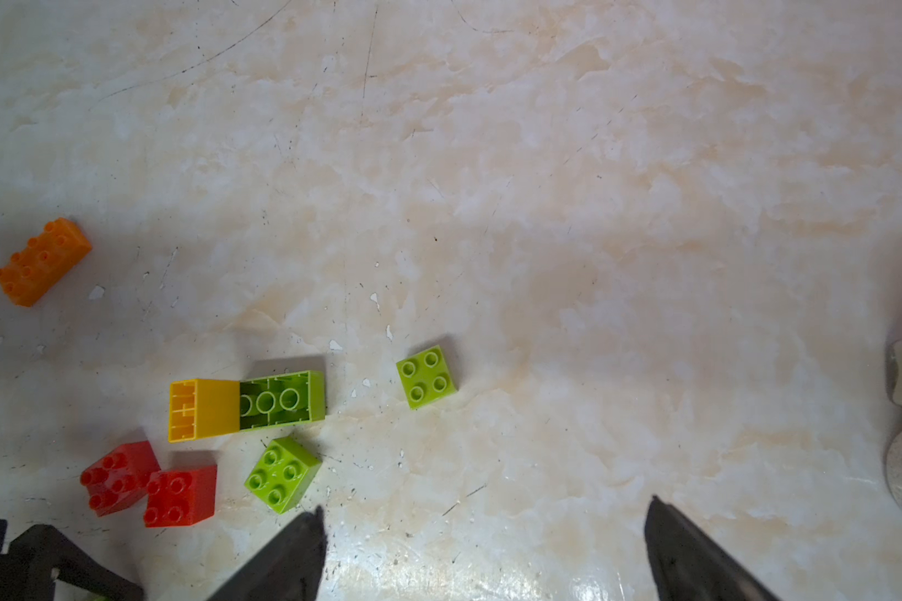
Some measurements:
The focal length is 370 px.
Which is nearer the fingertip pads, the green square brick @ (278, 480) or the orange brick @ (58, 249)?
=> green square brick
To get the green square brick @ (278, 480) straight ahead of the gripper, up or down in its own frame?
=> down
